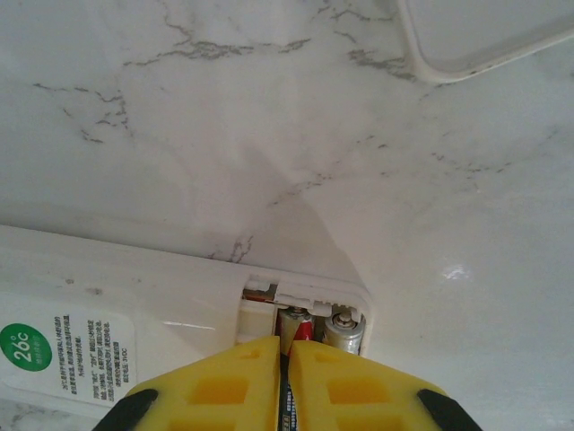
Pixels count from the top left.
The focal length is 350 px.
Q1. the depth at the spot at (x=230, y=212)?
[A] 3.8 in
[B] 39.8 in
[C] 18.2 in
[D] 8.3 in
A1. A

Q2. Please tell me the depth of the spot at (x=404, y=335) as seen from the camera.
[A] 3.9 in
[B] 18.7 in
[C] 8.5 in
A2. A

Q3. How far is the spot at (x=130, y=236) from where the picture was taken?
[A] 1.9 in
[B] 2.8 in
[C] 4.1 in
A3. C

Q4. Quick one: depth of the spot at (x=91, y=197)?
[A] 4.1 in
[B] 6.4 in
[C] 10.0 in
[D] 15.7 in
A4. A

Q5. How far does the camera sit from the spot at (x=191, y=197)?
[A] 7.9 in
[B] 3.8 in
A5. B

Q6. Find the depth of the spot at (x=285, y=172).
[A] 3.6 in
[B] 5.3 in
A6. A

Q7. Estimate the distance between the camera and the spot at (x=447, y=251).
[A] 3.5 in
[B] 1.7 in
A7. A

